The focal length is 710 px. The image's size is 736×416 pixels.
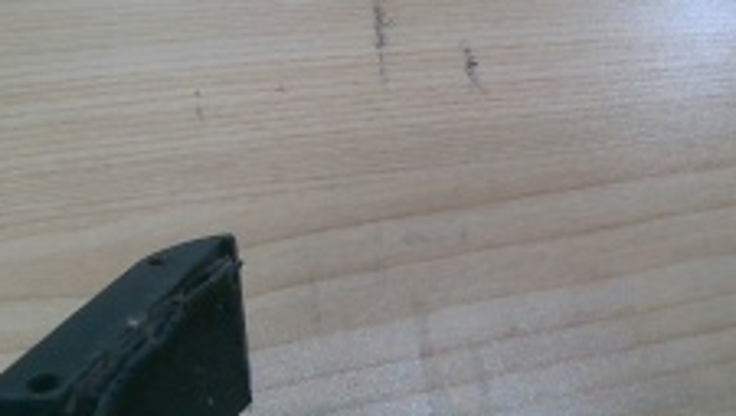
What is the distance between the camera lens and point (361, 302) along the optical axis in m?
0.135

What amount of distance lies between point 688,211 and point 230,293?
0.099 meters

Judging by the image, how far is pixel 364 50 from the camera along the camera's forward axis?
17.8 cm

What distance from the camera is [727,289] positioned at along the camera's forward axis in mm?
129

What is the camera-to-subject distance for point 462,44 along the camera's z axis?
17.7cm

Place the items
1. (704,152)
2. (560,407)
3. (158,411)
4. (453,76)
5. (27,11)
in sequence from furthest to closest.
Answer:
1. (27,11)
2. (453,76)
3. (704,152)
4. (560,407)
5. (158,411)

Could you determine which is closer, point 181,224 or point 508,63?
point 181,224

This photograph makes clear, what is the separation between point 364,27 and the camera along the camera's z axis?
7.22 inches

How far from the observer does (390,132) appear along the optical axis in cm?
16.1

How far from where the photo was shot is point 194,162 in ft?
0.524

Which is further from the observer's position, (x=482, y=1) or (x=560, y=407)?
(x=482, y=1)

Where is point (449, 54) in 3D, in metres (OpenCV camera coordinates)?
(0.021, -0.038, 0.176)

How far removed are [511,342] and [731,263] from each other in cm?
4.8

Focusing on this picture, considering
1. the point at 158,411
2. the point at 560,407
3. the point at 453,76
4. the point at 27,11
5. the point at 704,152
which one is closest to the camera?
the point at 158,411

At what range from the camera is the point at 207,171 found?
6.21 inches

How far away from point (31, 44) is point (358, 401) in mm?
126

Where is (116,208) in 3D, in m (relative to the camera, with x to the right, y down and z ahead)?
(-0.051, 0.000, 0.154)

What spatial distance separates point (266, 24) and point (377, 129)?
0.047 meters

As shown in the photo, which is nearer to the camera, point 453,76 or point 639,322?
point 639,322

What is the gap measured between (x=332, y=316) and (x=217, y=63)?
0.250 ft

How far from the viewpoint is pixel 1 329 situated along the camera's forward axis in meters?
0.138

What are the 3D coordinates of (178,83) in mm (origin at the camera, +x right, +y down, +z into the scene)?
(-44, -29, 175)
